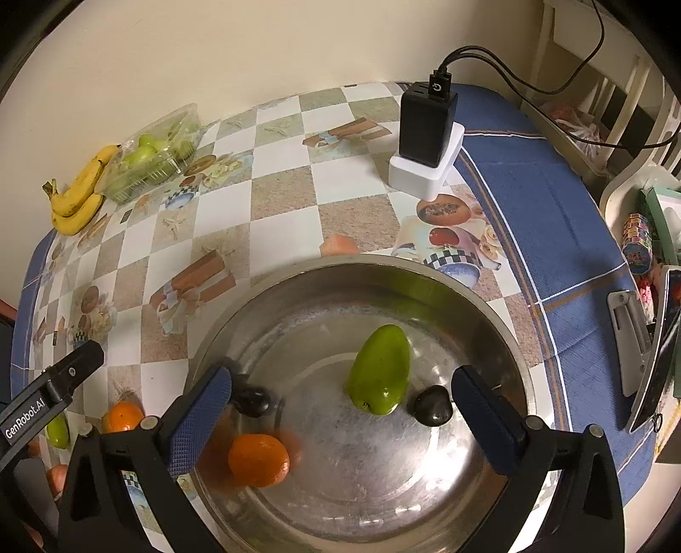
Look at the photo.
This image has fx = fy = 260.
### need width of the green mango at pixel 377,383
3.4 cm

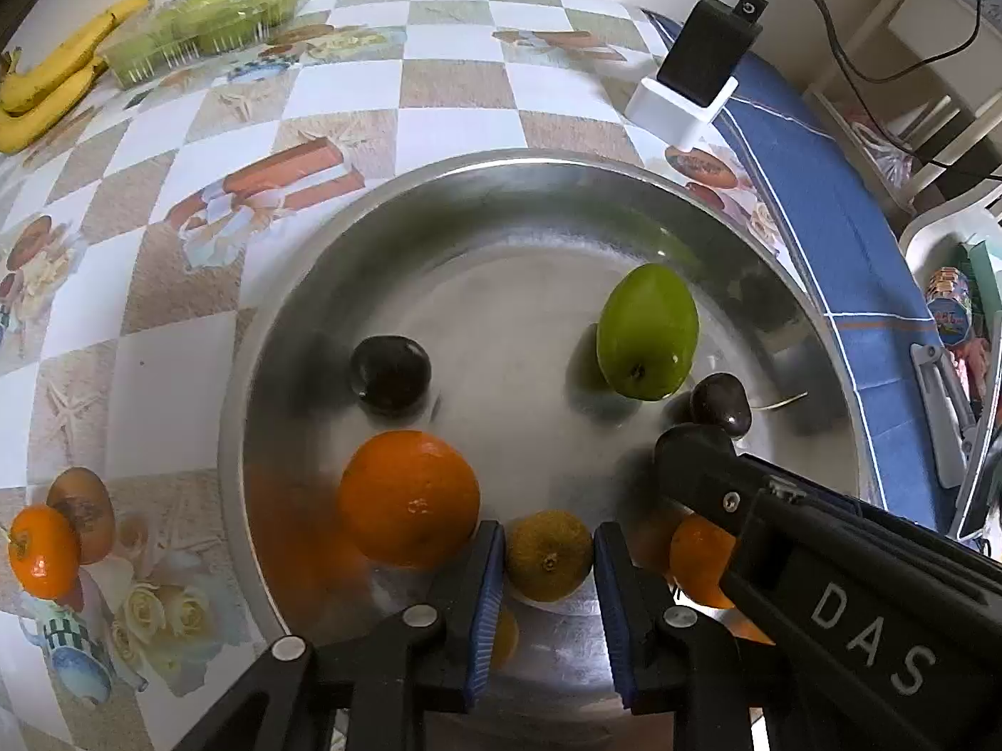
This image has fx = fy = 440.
### need width of the smooth oval green fruit at pixel 648,323
3.5 cm

